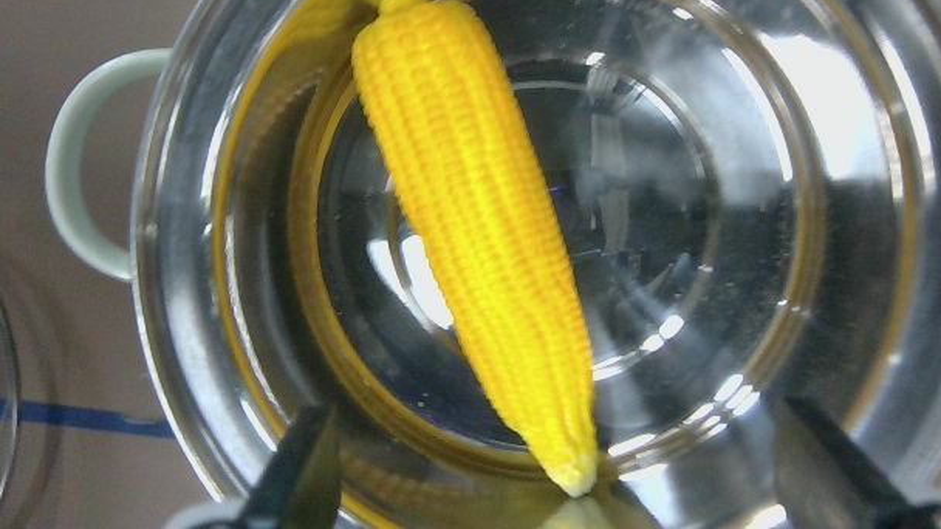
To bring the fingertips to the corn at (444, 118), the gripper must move 30mm to the left, 63mm up and 80mm forward.
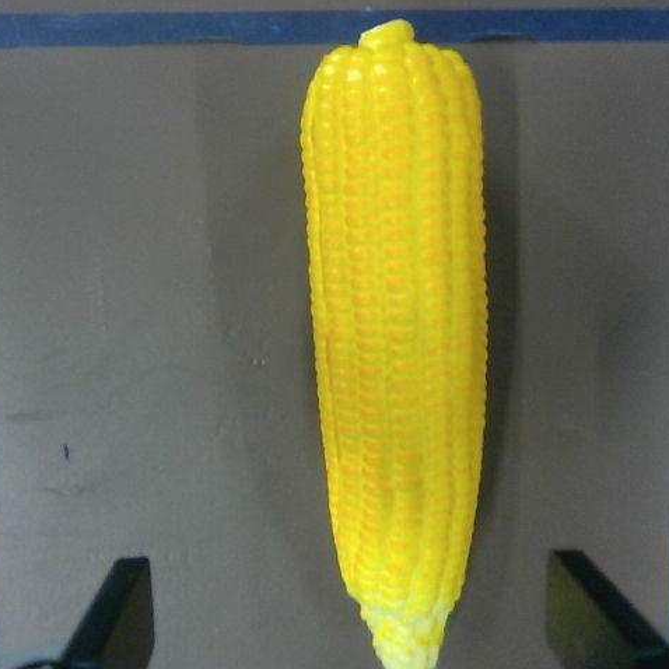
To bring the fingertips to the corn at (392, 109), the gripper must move 11mm to the right, 113mm up and 11mm forward.
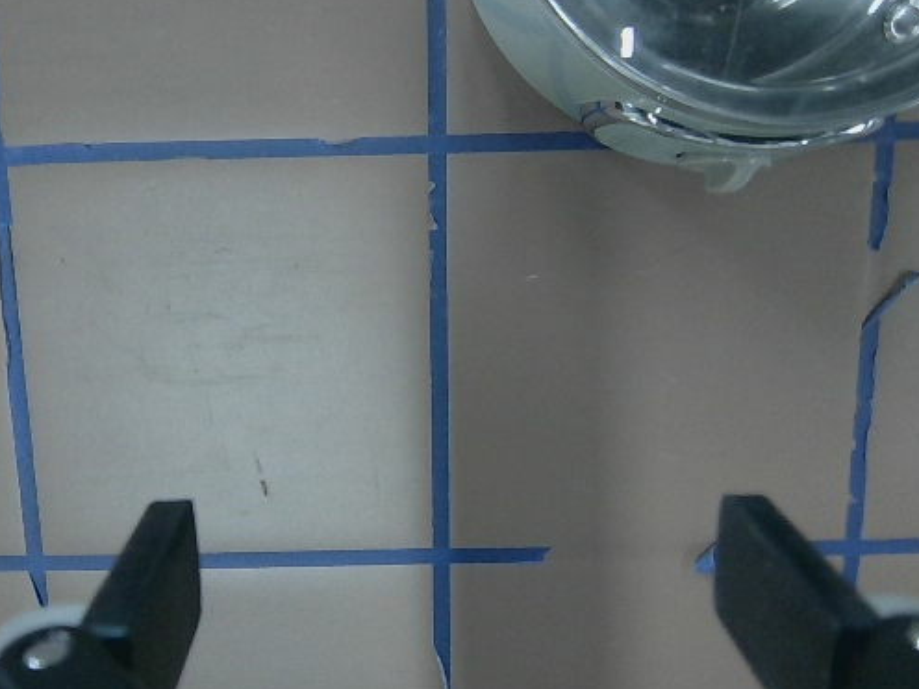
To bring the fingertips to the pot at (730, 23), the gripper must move 141mm to the right, 120mm up and 282mm forward.
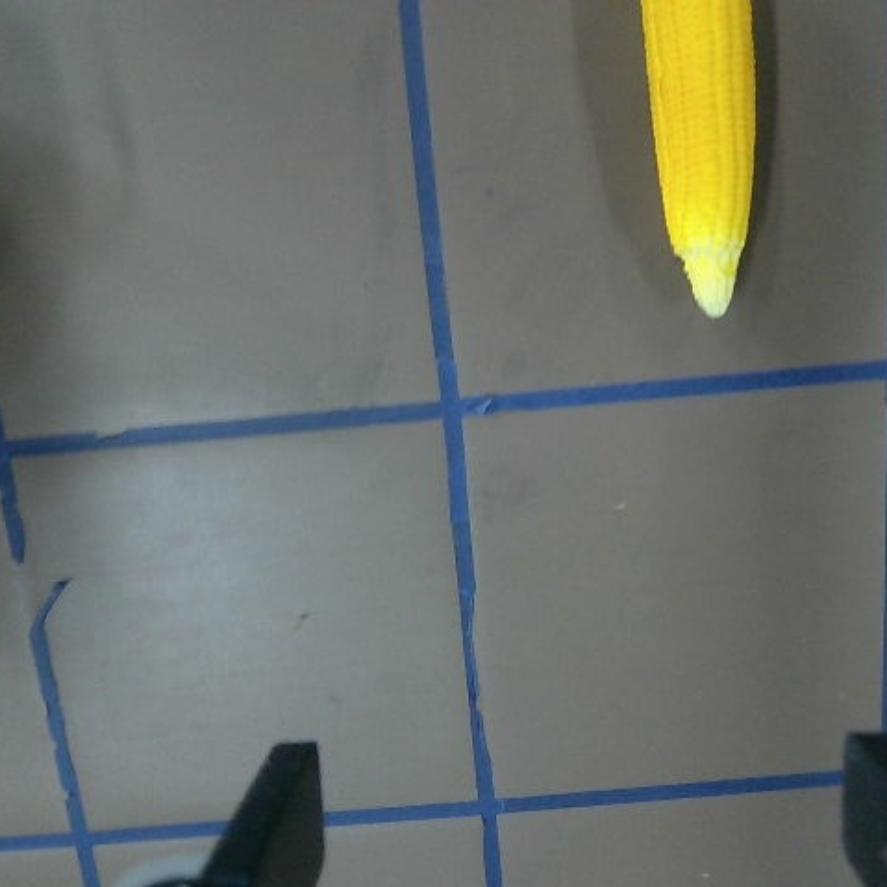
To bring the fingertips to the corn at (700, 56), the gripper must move 69mm to the right, 208mm up and 245mm forward.
